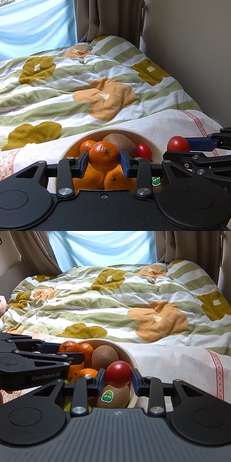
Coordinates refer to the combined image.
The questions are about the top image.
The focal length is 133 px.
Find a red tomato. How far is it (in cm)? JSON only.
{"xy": [144, 151], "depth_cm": 21.9}
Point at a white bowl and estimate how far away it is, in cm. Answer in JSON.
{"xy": [121, 132], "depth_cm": 24.2}
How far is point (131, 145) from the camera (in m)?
0.21
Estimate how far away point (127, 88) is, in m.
0.61
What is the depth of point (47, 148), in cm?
26.5
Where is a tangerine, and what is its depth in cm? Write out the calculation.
Location: (104, 155)
Opposite edges: (92, 145), (115, 168)
Span in the image = sqrt((115 - 92)^2 + (168 - 145)^2) = 33 px
Actual span ≈ 3.4 cm
Depth = focal length * actual span / span in the image = 133 * 3.4 / 33 = 13.7 cm
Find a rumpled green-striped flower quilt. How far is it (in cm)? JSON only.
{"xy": [71, 85], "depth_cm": 63.1}
